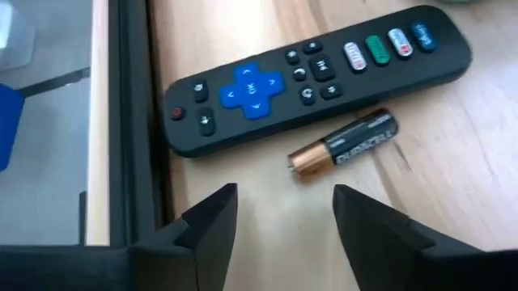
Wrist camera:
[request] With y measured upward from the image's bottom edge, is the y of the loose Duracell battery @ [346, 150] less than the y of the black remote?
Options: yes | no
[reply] yes
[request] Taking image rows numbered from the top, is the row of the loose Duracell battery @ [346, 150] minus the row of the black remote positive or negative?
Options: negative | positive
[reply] positive
